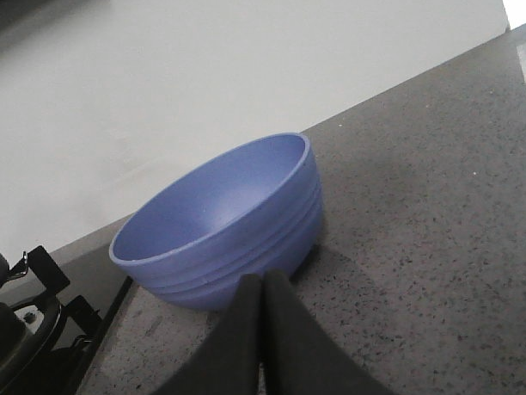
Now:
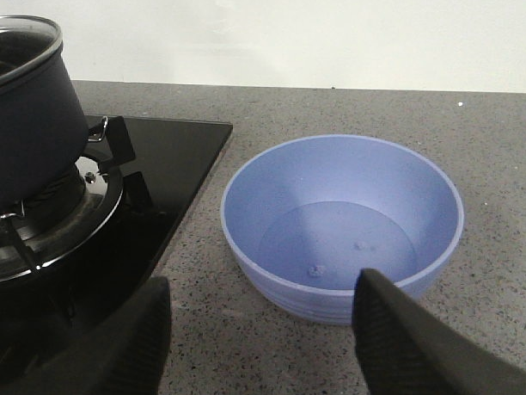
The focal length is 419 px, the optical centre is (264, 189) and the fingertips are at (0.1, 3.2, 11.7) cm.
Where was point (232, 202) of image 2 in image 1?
[128, 243]
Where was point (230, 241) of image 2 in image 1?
[127, 262]
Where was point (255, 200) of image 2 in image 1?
[162, 240]
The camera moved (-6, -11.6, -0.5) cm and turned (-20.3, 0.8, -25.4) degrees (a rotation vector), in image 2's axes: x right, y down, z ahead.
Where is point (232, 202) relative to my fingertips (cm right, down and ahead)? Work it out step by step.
Same point in image 1: (128, 243)
Lens distortion: small
With the camera's turn undone = (128, 243) rotated by (20.3, -0.8, 25.4) degrees = (139, 28)
Shift in y = 28 - 202 = -174 px
Pixels from centre = 28 - 189 = -161 px
Depth = (focal length * move down - pixels from centre * move ahead) / shift = (419 * (-11.6) - (-161) * (-0.5)) / (-174) = (-4860.4 - 80.5) / (-174) = -4940.9 / (-174) = 28.4 cm
Right of the camera = (x - centre x) * depth / focal length = (232 - 264) * 28.4 / 419 = -2.2 cm
Down from the camera = (y - centre y) * depth / focal length = (202 - 189) * 28.4 / 419 = 0.9 cm
Offset = (right, down, depth) - fingertips = (-2.2, 0.9, 28.4) - (0.1, 3.2, 11.7) = (-2.3, -2.3, 16.7) cm
Would closing now pinch that exact spot? no
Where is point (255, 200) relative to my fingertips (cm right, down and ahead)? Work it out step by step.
Same point in image 1: (162, 240)
Lens distortion: small
With the camera's turn undone = (162, 240) rotated by (20.3, -0.8, 25.4) degrees = (173, 41)
Shift in y = 41 - 200 = -159 px
Pixels from centre = 41 - 189 = -148 px
Depth = (focal length * move down - pixels from centre * move ahead) / shift = (419 * (-11.6) - (-148) * (-0.5)) / (-159) = (-4860.4 - 74) / (-159) = -4934.4 / (-159) = 31.0 cm
Right of the camera = (x - centre x) * depth / focal length = (255 - 264) * 31.0 / 419 = -0.7 cm
Down from the camera = (y - centre y) * depth / focal length = (200 - 189) * 31.0 / 419 = 0.8 cm
Offset = (right, down, depth) - fingertips = (-0.7, 0.8, 31.0) - (0.1, 3.2, 11.7) = (-0.8, -2.4, 19.3) cm
Would closing now pinch that exact spot? no
